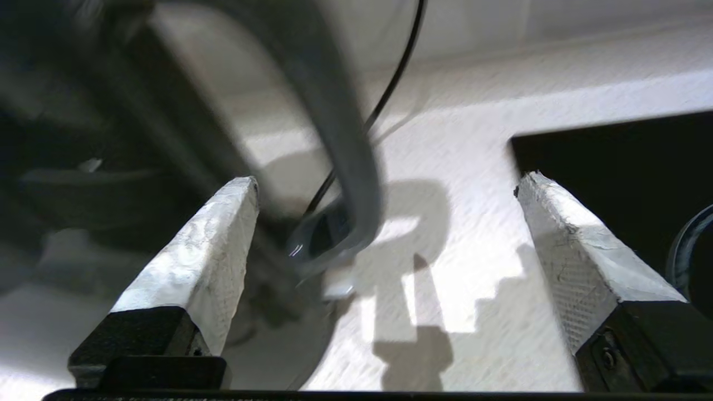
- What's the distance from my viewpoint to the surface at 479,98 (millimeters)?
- About 351 mm
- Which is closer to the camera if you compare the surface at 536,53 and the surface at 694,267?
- The surface at 694,267
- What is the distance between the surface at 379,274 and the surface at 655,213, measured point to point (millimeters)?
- About 212 mm
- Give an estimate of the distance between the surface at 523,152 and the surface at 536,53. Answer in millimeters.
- About 88 mm
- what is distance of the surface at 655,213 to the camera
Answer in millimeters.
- About 268 mm
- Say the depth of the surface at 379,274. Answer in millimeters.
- About 290 mm
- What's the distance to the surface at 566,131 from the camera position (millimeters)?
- About 326 mm
